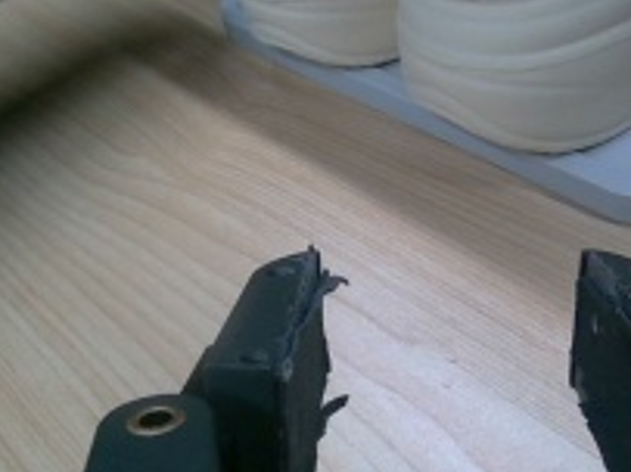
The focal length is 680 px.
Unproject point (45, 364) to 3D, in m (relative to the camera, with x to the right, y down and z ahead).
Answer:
(-0.090, 0.044, 0.236)

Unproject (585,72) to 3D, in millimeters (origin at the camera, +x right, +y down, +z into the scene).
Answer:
(79, -48, 191)

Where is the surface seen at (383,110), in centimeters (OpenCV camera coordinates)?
(2.8, -5.0, 27.0)

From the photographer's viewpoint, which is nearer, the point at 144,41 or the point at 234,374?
the point at 234,374

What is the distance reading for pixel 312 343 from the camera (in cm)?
8.8

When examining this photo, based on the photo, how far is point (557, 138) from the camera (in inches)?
8.11

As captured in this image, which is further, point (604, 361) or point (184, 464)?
point (604, 361)

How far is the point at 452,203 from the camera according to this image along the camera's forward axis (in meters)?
0.23

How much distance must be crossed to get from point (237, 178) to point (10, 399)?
110 millimetres

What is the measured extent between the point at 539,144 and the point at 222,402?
0.542ft

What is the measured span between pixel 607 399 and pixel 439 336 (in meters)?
0.11

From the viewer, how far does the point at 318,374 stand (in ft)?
0.31

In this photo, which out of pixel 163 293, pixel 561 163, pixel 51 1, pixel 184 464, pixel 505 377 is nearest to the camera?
pixel 184 464

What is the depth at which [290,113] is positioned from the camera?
0.944ft

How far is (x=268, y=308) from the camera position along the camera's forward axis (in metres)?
0.09

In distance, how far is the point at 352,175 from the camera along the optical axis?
253mm

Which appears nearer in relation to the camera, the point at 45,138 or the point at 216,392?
the point at 216,392

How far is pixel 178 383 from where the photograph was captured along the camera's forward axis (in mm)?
215

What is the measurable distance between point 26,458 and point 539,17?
0.654ft

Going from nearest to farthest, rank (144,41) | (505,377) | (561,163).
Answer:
(505,377) < (561,163) < (144,41)

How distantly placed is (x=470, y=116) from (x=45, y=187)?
0.608 ft

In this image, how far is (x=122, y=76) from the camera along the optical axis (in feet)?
1.12

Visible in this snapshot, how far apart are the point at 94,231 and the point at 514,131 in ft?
0.54
